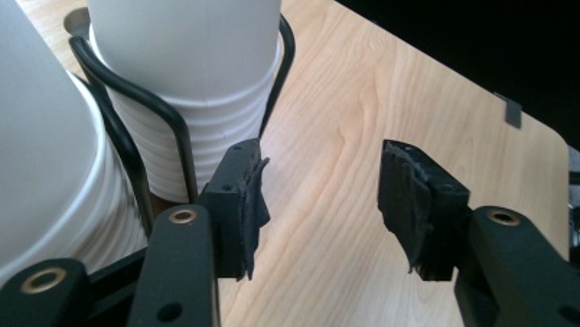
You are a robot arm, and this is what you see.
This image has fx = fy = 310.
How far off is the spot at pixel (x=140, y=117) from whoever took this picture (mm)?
Roughly 144mm.
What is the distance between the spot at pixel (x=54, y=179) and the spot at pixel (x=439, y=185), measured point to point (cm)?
Roughly 10.0cm.
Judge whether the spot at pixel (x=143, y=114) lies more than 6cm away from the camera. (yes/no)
Yes.
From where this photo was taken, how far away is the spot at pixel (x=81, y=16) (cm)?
Roughly 30.6cm.
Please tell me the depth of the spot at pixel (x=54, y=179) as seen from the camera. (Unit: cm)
Roughly 8.3cm.
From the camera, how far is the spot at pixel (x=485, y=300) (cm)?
Roughly 6.6cm.
